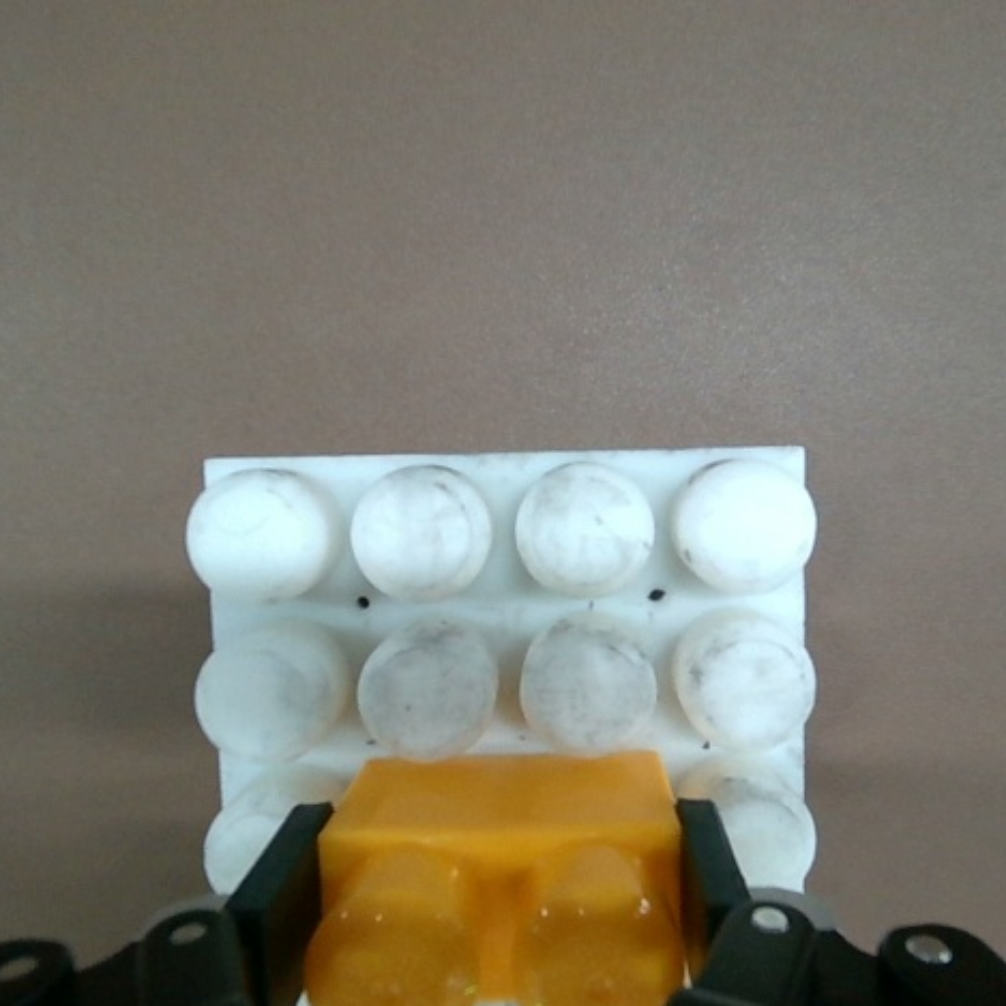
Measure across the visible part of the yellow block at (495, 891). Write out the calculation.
True span ≈ 5.6 cm
Opposite edges: (324, 891), (678, 891)
Span in pixels = 678 − 324 = 354 px
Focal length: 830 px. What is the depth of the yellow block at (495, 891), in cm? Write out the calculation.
Depth = focal length × true span ÷ span in pixels = 830 × 5.6 ÷ 354 = 13.1 cm
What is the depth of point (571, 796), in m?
0.14
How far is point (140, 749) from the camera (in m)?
0.18
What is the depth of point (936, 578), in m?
0.18
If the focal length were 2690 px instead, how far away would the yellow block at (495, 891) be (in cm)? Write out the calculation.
Depth = focal length × true span ÷ span in pixels = 2690 × 5.6 ÷ 354 = 42.6 cm
